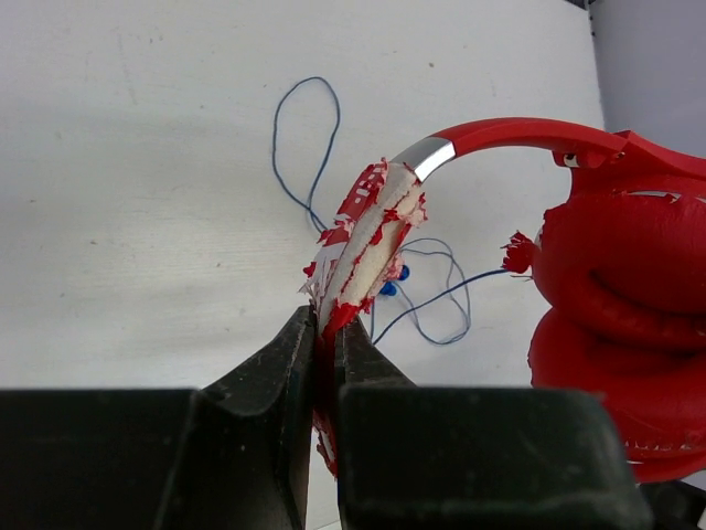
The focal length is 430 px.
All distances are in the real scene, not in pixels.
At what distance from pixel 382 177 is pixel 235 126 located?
0.988ft

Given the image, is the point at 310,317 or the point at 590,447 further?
the point at 310,317

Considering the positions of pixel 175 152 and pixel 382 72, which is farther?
pixel 382 72

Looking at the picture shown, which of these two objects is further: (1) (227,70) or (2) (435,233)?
(2) (435,233)

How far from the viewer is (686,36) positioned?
684mm

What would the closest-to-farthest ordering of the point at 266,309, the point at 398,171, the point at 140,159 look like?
1. the point at 398,171
2. the point at 140,159
3. the point at 266,309

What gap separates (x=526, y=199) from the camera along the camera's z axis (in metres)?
0.598

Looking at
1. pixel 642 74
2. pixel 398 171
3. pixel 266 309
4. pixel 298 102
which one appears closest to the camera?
pixel 398 171

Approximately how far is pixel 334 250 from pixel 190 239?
0.861 ft

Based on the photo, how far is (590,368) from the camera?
0.571ft

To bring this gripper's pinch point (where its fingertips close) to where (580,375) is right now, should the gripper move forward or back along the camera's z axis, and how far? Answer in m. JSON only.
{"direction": "forward", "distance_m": 0.026}

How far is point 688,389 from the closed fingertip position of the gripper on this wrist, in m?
0.131

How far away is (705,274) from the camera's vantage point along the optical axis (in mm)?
134

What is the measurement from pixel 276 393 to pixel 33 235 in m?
0.312

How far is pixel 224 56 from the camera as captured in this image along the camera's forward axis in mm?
390

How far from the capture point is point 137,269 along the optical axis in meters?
0.336

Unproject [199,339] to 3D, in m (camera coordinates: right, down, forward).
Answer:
(-0.120, 0.058, 0.356)

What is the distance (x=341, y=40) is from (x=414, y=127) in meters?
0.123

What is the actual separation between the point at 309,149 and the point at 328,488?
1.062ft

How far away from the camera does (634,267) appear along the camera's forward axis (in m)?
0.146

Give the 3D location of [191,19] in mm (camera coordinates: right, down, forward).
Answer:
(-135, -219, 377)

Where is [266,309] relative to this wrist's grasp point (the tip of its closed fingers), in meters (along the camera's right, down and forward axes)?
(-0.065, 0.019, 0.239)

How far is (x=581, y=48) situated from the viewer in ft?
2.351

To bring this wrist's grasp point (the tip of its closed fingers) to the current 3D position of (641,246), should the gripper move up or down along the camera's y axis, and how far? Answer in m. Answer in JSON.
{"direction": "up", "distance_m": 0.024}

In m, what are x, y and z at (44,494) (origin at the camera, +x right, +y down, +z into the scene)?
(-0.020, 0.015, 0.029)

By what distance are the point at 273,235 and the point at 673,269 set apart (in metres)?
0.313

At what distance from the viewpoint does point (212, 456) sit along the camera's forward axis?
1.74 inches
